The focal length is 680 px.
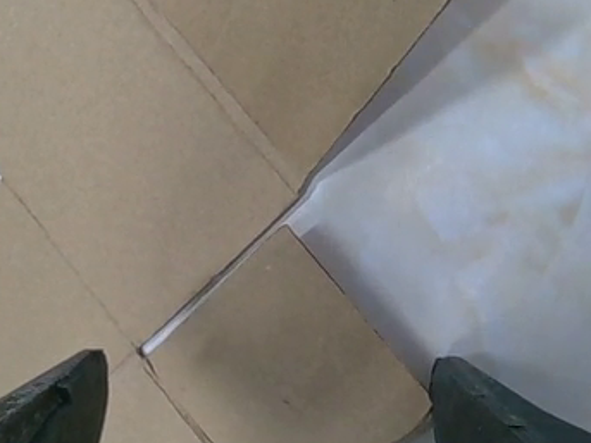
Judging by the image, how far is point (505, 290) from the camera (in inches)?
5.67

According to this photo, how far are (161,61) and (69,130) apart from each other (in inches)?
1.23

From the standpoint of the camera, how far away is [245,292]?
6.40 inches

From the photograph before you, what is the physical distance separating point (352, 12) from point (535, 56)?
0.127 feet

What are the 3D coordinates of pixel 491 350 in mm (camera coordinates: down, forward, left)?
(28, 146, -43)

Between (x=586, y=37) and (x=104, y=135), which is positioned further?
(x=104, y=135)

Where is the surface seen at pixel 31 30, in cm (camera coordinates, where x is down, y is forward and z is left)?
(-4.8, 17.4, 6.7)

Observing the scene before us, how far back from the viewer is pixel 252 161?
6.26 inches

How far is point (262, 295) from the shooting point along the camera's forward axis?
161mm

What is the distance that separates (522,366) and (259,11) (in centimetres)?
9.7

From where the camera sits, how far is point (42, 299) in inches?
7.15

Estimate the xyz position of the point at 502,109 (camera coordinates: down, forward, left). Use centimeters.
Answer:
(-2.3, 14.1, -4.2)

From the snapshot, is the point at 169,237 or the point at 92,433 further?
the point at 169,237

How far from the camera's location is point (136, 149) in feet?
0.551

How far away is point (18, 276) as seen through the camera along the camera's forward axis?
0.602 feet

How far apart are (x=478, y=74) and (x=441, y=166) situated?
0.020 metres

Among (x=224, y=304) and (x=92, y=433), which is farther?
(x=224, y=304)

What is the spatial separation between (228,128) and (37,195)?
0.190ft

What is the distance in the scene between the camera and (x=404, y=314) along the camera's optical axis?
0.151 m

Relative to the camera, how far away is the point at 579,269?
139 millimetres

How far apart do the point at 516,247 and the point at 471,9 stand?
4.9 centimetres
